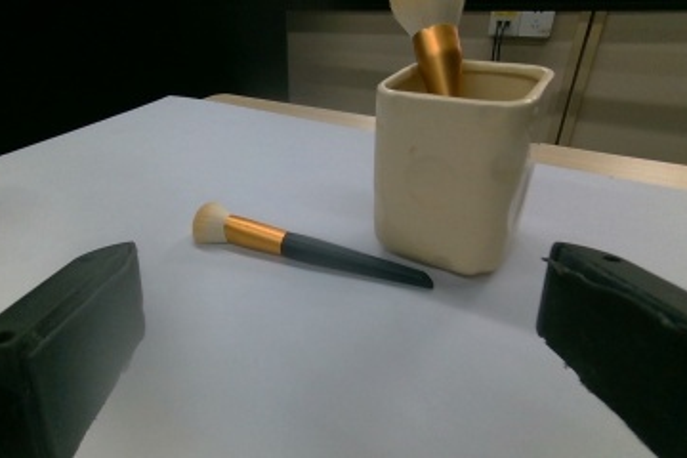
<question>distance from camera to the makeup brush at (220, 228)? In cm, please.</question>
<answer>Approx. 29.3 centimeters.</answer>
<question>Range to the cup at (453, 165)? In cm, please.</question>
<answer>Approx. 21.5 centimeters.</answer>
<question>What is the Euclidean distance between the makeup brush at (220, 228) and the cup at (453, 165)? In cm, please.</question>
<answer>Approx. 16.0 centimeters.</answer>
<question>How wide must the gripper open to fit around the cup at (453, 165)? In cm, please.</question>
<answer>Approx. 8.3 centimeters.</answer>
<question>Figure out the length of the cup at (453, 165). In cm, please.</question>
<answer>Approx. 12.9 centimeters.</answer>
